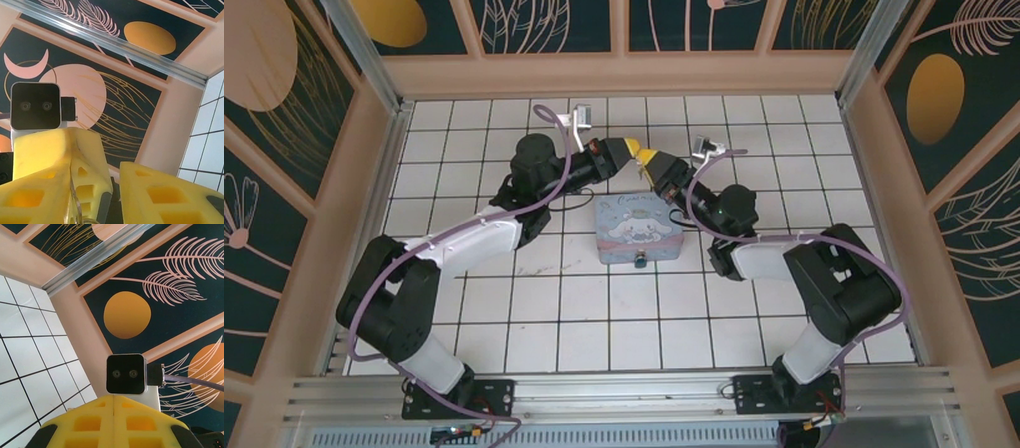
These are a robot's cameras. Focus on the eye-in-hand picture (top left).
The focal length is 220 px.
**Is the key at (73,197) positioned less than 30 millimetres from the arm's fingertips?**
Yep.

